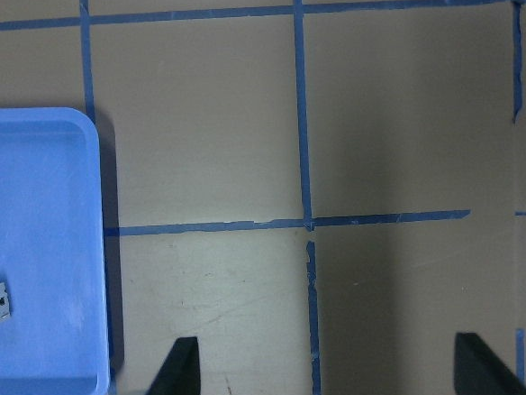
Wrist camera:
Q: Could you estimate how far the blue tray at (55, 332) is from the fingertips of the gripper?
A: 0.447 meters
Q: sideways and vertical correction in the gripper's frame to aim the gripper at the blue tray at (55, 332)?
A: 0.290 meters left, 0.141 meters down
